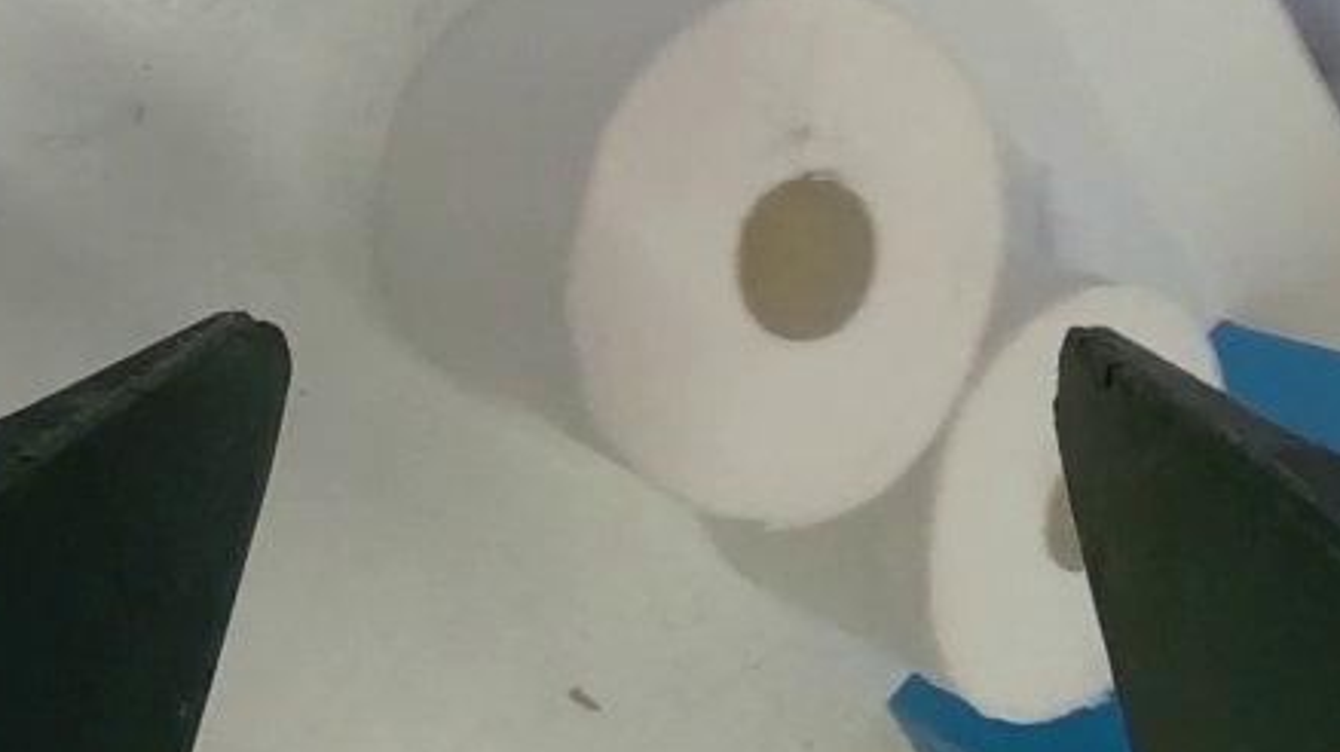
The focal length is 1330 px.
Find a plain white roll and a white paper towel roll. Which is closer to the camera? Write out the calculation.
Plain white roll: at (946, 570), depth ≈ 30.1 cm
White paper towel roll: at (692, 194), depth ≈ 24.8 cm
Comparison: 24.8 < 30.1
Answer: white paper towel roll
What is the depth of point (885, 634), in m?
0.32
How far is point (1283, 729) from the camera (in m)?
0.09
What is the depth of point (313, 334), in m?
0.32
